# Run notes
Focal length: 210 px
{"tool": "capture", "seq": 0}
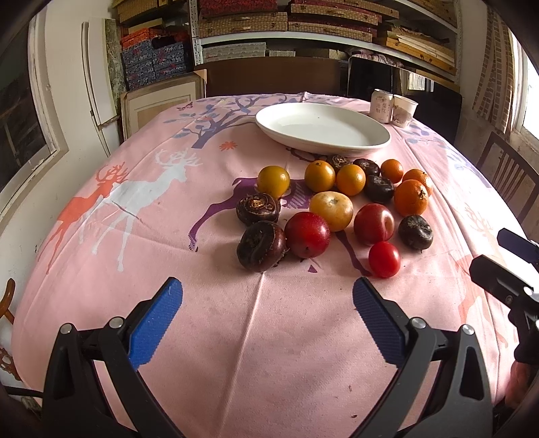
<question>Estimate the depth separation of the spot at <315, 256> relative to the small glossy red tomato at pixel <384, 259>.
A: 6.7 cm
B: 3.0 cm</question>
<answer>B: 3.0 cm</answer>
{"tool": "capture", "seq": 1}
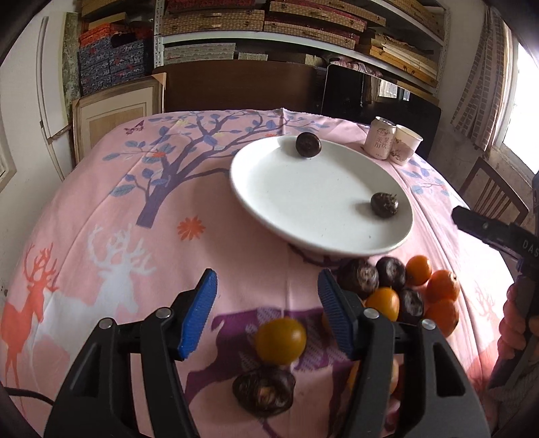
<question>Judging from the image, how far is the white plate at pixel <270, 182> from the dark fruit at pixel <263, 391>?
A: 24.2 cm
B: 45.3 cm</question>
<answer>A: 24.2 cm</answer>
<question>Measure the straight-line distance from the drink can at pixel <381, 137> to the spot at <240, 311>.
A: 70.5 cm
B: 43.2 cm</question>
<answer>B: 43.2 cm</answer>
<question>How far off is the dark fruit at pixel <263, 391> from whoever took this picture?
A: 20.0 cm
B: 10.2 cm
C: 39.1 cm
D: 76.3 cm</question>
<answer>B: 10.2 cm</answer>
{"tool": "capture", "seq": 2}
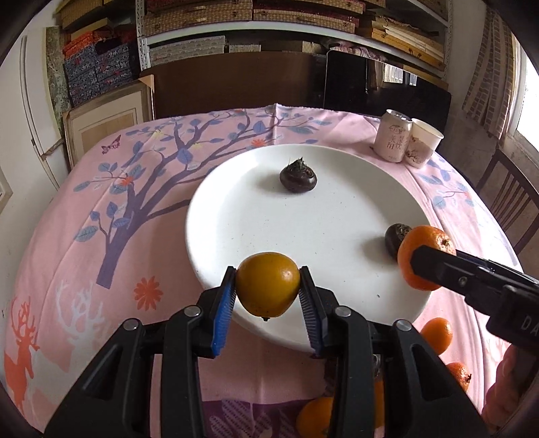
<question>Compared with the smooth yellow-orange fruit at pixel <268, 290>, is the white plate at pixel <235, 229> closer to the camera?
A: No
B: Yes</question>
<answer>A: No</answer>
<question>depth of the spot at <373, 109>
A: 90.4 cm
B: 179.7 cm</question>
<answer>A: 90.4 cm</answer>
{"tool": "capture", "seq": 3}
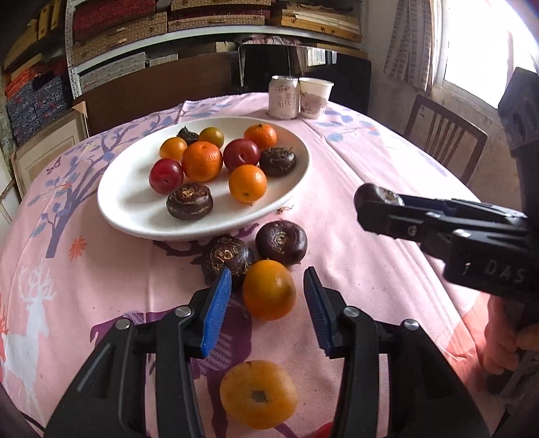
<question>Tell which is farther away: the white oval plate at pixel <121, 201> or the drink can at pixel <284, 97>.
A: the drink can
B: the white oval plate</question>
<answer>A: the drink can</answer>
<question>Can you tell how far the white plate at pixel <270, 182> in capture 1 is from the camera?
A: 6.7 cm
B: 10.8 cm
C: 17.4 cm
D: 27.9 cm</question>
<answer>D: 27.9 cm</answer>
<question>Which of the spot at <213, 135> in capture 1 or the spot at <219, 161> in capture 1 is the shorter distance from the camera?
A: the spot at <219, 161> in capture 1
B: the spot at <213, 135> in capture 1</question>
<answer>A: the spot at <219, 161> in capture 1</answer>
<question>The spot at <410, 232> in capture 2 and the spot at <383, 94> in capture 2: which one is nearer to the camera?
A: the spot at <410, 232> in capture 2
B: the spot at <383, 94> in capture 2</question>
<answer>A: the spot at <410, 232> in capture 2</answer>
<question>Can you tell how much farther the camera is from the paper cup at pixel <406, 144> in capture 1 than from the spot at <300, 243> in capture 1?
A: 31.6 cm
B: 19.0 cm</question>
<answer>B: 19.0 cm</answer>
